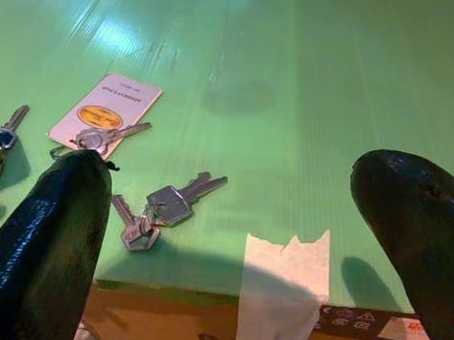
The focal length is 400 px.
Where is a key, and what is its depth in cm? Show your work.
Position in the image: (171, 203)
Opposite edges: (154, 213), (226, 178)
Apparent size = √((226 - 154)² + (213 - 178)²) = 80 px
Real size ≈ 4.9 cm
Distance = focal length · real size / apparent size = 400 · 4.9 / 80 = 24.5 cm
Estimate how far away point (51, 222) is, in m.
0.07
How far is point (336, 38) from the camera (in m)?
0.34
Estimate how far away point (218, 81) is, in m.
0.31
